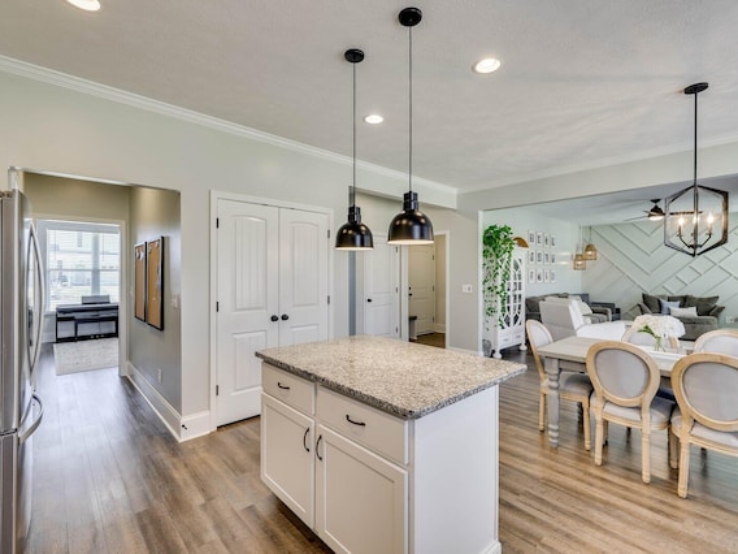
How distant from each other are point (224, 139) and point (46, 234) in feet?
20.9

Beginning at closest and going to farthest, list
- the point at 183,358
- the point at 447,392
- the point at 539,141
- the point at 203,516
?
1. the point at 447,392
2. the point at 203,516
3. the point at 183,358
4. the point at 539,141

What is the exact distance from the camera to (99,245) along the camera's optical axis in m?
8.73

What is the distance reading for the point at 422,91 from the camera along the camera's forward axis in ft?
8.74

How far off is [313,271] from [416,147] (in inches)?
68.3

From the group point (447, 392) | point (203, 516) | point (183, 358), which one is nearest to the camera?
point (447, 392)

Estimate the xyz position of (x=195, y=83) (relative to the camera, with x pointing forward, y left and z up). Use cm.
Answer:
(257, 124, 138)

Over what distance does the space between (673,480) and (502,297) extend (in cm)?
381

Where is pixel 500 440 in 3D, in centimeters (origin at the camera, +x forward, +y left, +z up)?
(306, -113, -139)

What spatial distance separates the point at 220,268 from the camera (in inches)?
128

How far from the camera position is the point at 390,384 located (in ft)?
5.31

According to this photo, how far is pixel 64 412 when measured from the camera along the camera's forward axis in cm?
370

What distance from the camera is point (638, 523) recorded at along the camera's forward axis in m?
2.02

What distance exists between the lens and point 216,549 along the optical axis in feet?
6.14

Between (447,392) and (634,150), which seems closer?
(447,392)

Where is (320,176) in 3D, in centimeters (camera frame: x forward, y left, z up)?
(398, 54, 112)

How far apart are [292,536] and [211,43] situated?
9.29ft

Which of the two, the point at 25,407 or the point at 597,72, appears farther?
the point at 597,72

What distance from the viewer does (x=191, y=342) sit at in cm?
312

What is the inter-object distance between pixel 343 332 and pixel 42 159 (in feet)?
9.86

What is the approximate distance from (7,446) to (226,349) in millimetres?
1758

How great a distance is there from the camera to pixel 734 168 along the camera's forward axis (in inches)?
135

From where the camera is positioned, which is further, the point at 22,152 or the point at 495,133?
the point at 495,133
